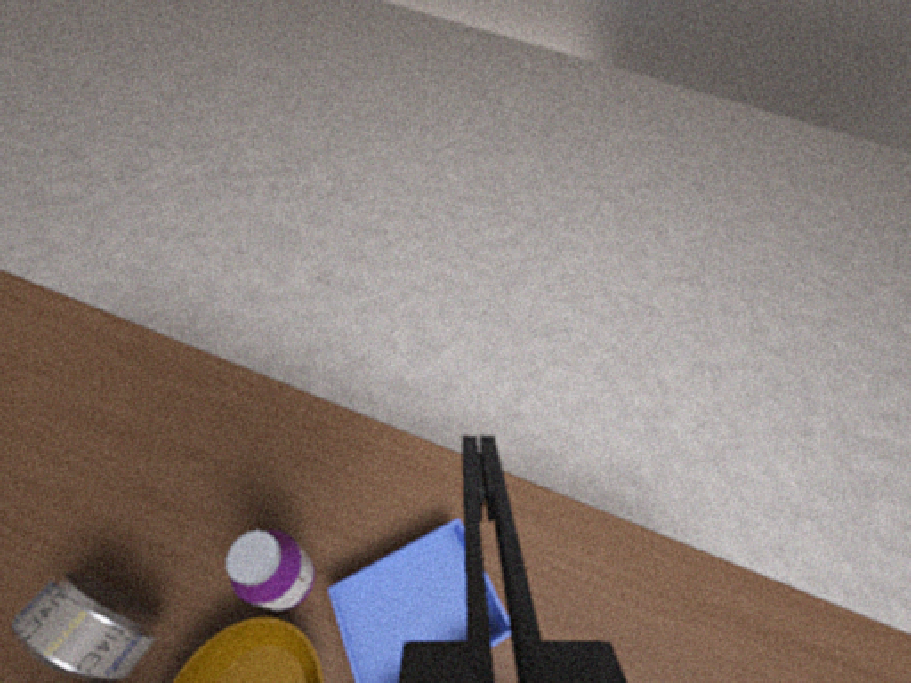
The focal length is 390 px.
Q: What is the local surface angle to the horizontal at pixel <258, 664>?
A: 0 degrees
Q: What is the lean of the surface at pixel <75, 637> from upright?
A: 67 degrees
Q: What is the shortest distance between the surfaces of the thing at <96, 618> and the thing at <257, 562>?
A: 6.3 cm
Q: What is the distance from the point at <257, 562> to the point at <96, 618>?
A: 11.5 cm
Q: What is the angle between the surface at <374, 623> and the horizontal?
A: 0 degrees
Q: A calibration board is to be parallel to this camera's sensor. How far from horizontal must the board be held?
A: 38 degrees
